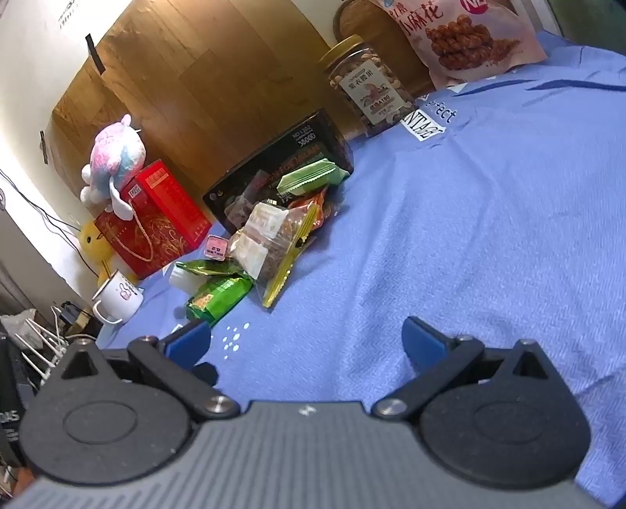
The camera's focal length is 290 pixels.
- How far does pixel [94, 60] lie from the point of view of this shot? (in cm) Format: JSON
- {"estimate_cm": 42.9}
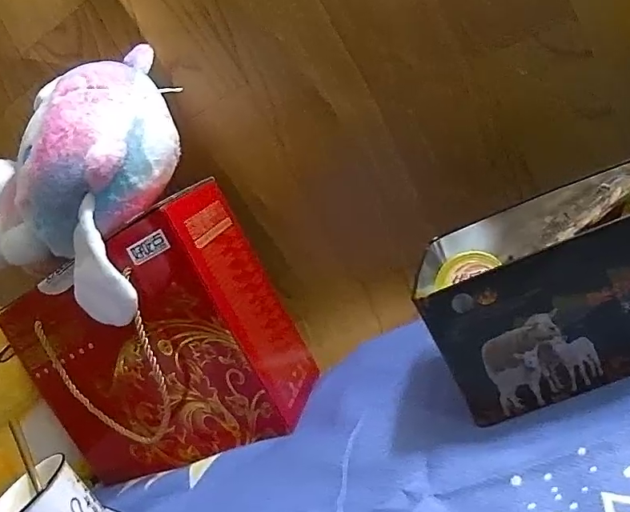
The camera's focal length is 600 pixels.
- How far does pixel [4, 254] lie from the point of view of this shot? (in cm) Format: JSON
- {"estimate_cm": 44.9}
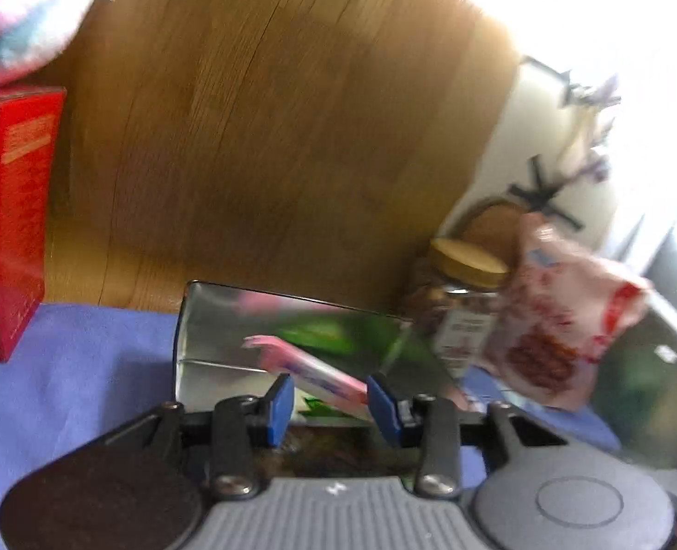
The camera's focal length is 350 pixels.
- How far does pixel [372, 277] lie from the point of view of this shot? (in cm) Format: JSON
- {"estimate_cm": 41.0}
